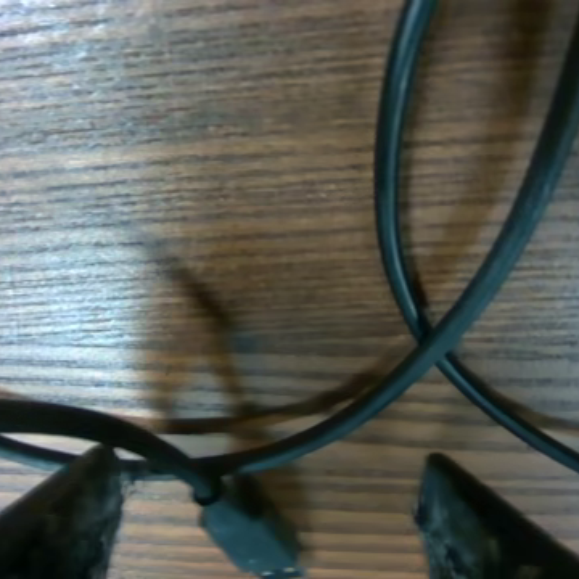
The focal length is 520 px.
TCP line-up move for the plug located at x=245, y=525 (inches):
left by 0.2 / down by 0.8
TCP to the plug located at x=245, y=525 along tool axis (inches):
0.3
